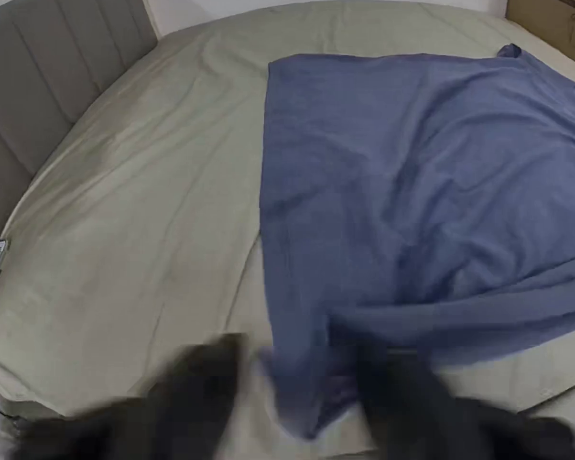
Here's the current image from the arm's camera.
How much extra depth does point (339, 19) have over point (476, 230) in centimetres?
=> 38.1
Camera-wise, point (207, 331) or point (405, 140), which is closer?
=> point (207, 331)
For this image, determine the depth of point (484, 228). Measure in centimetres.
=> 17.3
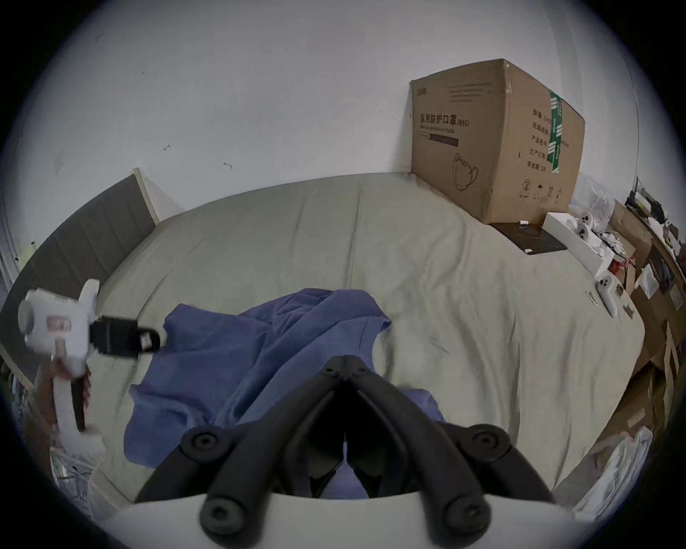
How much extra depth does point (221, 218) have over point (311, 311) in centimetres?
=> 40.6
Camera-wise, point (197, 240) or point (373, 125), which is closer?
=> point (197, 240)
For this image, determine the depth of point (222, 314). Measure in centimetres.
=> 30.1
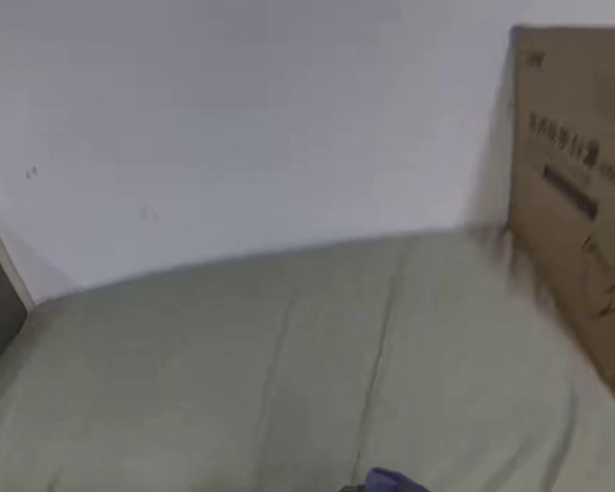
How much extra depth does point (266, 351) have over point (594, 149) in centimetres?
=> 19.4
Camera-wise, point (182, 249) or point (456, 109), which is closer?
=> point (456, 109)
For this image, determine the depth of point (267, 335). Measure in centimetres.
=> 70.8
